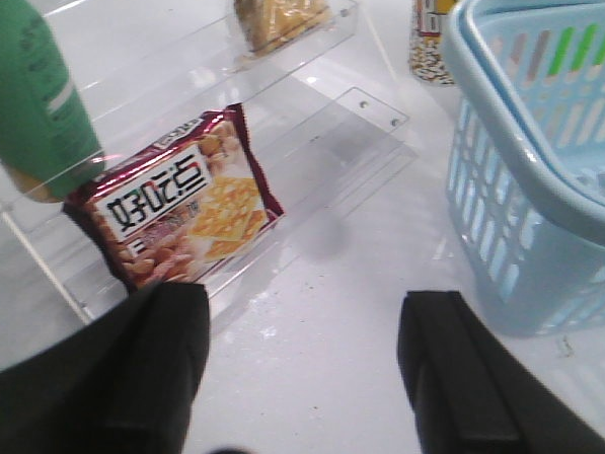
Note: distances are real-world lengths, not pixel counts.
dist the spot at pixel 409,205 to the spot at pixel 191,329? Use a full sentence.
The 3D distance between the spot at pixel 409,205 and the spot at pixel 191,329 comes to 0.397m.
quick q: the spot at pixel 377,132 farther from cam than the spot at pixel 514,151?
Yes
What's the range from the camera to the spot at pixel 191,329? Use a full sentence.
The spot at pixel 191,329 appears at a camera distance of 0.101m.
Camera-to-spot at pixel 409,205 range? Use a full sentence.
From the lens, the spot at pixel 409,205 is about 0.475m away.
Estimate the distance from the camera to the spot at pixel 485,96. Use a full sentence.
The spot at pixel 485,96 has a depth from the camera of 0.288m.
